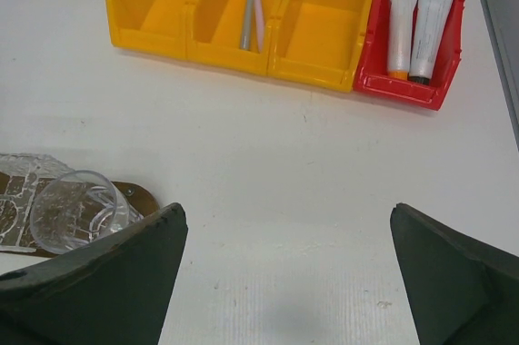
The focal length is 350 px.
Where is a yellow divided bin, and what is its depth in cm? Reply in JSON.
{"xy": [320, 26], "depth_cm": 55.8}
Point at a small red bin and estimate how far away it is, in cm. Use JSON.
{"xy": [373, 81], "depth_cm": 47.1}
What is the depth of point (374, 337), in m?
0.40
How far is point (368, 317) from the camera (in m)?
0.41
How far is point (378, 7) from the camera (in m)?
0.47
